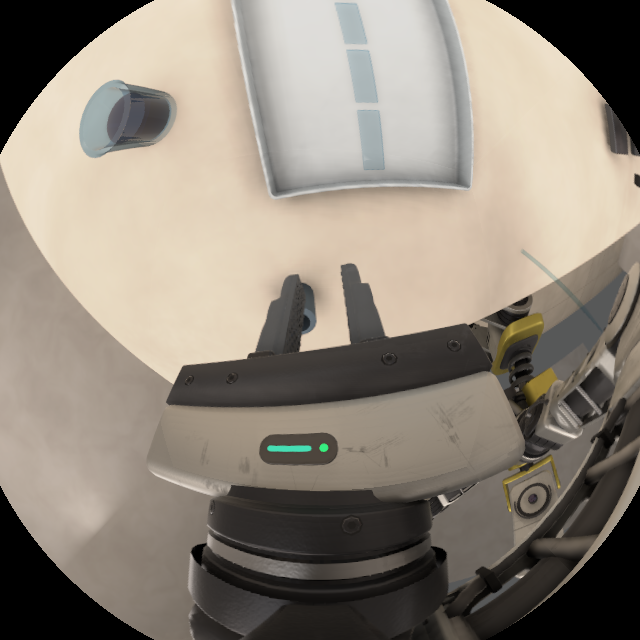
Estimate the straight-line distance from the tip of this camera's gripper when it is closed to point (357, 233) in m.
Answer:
0.151

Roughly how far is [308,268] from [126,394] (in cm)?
218.1

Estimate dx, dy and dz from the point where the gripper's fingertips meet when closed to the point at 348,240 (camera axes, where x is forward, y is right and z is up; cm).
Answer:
(12.1, 3.6, 7.8)

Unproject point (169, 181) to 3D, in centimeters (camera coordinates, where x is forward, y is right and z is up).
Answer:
(19.1, -19.4, 17.8)

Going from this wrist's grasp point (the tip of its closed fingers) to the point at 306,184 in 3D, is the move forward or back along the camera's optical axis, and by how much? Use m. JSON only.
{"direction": "forward", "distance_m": 0.066}

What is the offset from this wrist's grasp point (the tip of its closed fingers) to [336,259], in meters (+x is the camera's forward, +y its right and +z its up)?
(0.140, 0.021, 0.056)

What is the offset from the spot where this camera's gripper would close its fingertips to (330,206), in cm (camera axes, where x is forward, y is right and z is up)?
(8.9, 1.1, 11.1)

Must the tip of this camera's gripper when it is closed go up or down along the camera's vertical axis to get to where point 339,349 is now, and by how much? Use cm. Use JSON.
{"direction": "down", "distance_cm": 3.6}

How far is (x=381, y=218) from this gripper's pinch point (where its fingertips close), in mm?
163

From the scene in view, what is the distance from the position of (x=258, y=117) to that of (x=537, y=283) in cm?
60.3

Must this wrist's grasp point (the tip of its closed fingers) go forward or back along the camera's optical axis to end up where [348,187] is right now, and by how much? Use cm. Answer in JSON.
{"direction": "forward", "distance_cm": 4.4}

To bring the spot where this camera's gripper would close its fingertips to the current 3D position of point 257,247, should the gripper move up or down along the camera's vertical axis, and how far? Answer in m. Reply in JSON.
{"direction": "up", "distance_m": 0.070}

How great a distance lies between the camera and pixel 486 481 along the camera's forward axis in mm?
2177

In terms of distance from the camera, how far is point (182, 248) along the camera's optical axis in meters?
0.259

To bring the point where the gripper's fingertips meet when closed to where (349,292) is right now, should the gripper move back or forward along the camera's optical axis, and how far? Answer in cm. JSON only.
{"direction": "back", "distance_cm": 3.7}

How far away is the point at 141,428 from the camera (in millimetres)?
1344

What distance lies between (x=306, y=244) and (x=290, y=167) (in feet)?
0.339

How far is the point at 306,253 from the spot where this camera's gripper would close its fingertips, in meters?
0.148

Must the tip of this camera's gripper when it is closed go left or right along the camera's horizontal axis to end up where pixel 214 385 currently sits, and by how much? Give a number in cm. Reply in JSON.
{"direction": "left", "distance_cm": 3.8}

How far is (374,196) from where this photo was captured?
0.757 ft
